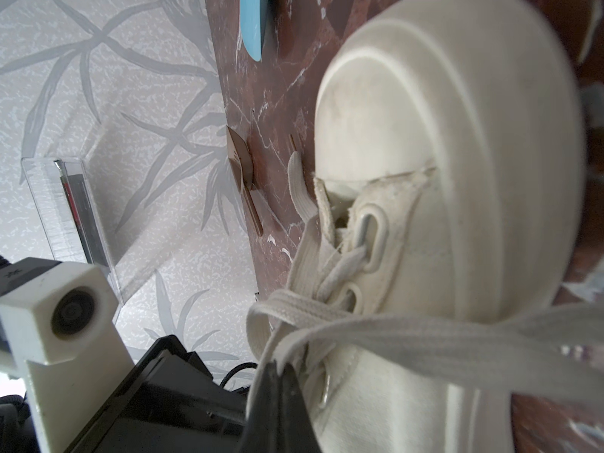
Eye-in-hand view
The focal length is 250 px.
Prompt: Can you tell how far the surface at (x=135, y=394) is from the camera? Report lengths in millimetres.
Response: Approximately 127 millimetres.

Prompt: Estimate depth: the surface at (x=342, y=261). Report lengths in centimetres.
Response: Close to 10.0 centimetres.

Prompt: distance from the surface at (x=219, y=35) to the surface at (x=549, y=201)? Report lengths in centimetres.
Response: 53.3 centimetres

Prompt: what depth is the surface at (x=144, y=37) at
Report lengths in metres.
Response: Looks like 0.522 metres.

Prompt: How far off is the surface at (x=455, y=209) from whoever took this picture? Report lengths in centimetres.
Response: It's about 7.4 centimetres away.

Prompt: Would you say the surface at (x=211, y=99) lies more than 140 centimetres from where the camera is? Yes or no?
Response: No.

